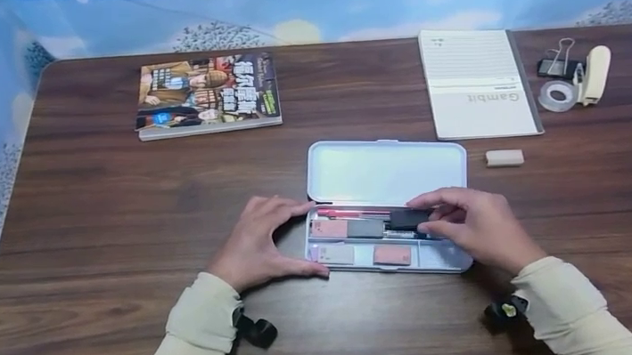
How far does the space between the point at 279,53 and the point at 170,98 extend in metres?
0.186

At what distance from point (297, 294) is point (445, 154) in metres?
0.273

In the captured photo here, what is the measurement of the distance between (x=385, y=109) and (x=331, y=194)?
0.591 ft

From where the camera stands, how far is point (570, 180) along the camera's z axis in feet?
1.961

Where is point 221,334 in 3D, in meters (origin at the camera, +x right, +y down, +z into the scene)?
(-0.098, 0.182, 0.458)

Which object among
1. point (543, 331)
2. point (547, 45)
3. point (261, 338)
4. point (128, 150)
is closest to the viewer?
point (543, 331)

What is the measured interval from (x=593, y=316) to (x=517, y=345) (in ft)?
0.404

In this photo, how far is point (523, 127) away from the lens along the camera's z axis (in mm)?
630

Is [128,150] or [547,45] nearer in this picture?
[128,150]

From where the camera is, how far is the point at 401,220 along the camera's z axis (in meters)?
0.551

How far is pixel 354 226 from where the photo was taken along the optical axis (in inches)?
21.82

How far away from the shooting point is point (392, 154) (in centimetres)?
57.7

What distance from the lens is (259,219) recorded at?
51.7 centimetres

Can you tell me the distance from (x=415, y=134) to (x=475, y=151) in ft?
0.286

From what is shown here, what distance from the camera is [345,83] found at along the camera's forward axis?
26.55 inches

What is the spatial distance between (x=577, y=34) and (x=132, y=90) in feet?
2.329

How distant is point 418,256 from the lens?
540mm

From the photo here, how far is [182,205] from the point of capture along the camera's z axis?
58.4 cm

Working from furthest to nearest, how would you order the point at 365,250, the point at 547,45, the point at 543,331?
1. the point at 547,45
2. the point at 365,250
3. the point at 543,331

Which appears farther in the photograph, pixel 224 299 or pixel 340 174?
pixel 340 174

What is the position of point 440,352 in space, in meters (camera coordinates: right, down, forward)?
(0.141, 0.222, 0.502)

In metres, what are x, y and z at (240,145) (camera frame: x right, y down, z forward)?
(-0.107, -0.051, 0.633)

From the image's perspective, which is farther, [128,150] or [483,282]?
[128,150]
